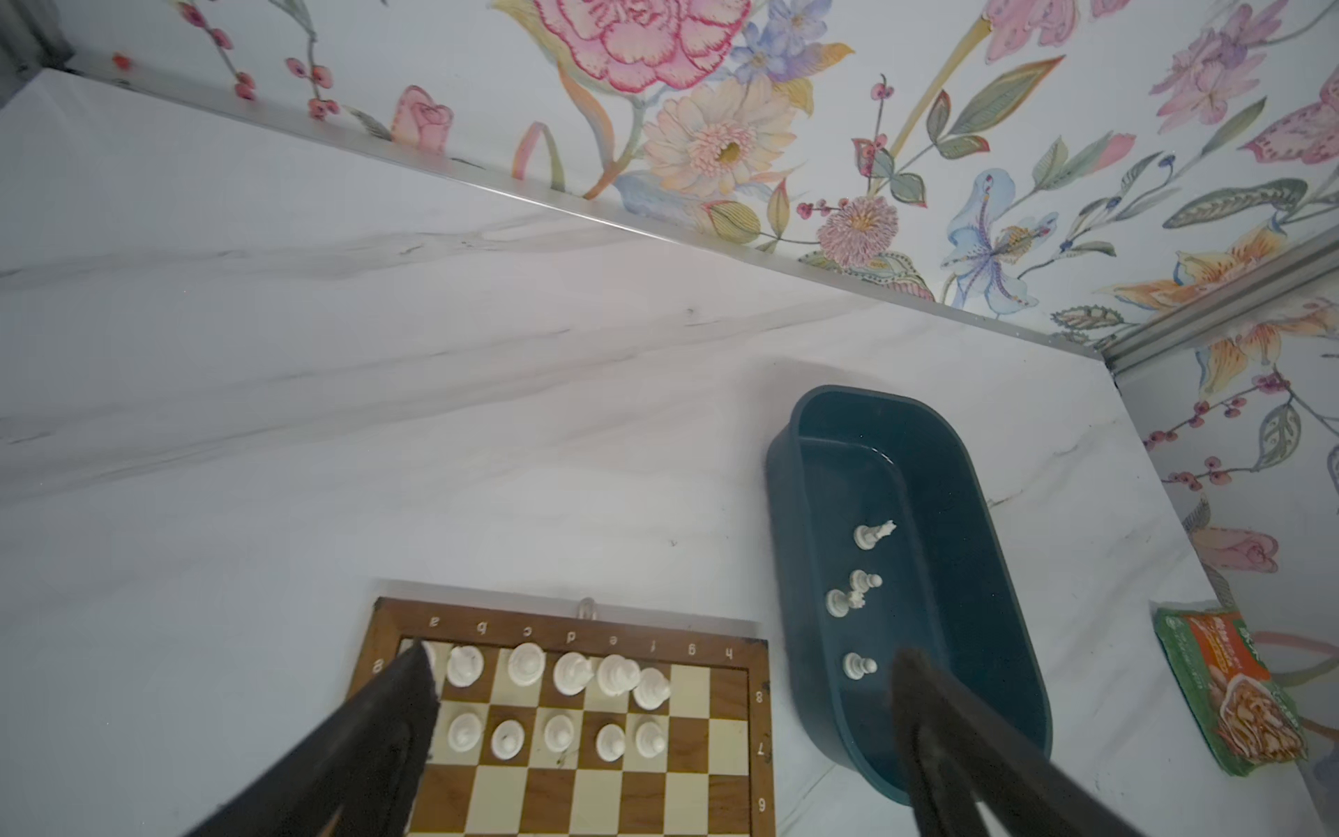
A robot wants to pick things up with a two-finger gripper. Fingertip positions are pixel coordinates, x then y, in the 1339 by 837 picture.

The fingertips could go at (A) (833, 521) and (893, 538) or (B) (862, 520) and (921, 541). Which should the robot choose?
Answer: A

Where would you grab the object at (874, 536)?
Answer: [[854, 514], [875, 562]]

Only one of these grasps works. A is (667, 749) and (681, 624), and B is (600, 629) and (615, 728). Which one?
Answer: B

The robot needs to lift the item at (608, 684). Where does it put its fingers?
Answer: [[605, 721], [619, 634]]

